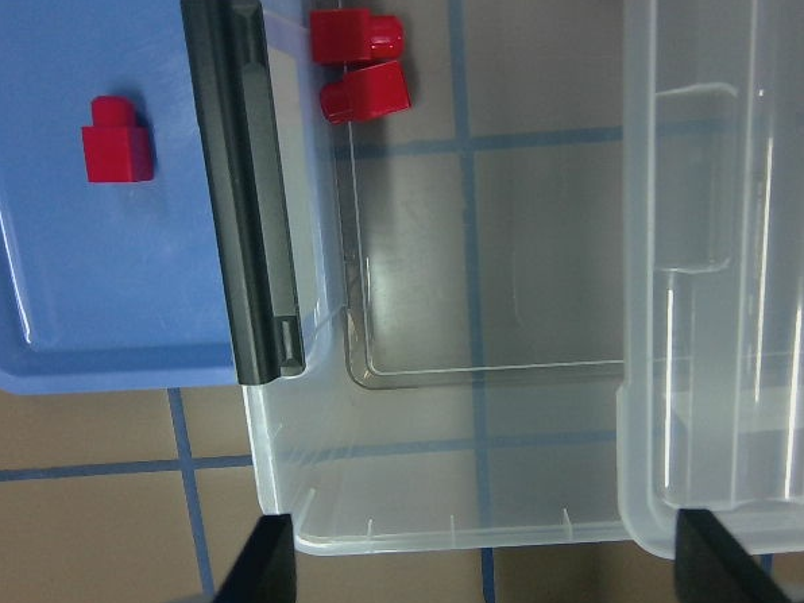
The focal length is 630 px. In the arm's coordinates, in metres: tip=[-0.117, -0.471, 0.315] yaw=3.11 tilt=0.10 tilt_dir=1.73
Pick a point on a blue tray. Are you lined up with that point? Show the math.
Blue tray: at (112, 298)
Where the gripper would land: (443, 290)
Error right in the picture ≈ -0.247 m
Error up in the picture ≈ 0.000 m
Picture right, in the arm's axes = (cos(yaw), sin(yaw)) = (cos(3.11), sin(3.11)) = (-1.000, 0.032)
Picture up, in the arm's axes = (-sin(yaw), cos(yaw)) = (-0.032, -1.000)
Move = error right * picture right + error up * picture up = -0.247 * (-1.000, 0.032) + 0.000 * (-0.032, -1.000) = (0.247, -0.008) m
Target = tip + move = (-0.117, -0.471) + (0.247, -0.008) = (0.130, -0.479) m
Length of the move = sqrt(0.247^2 + (-0.008)^2) = 0.247 m
Lined up (within 0.02 m)? 0.247 >= 0.02, so no
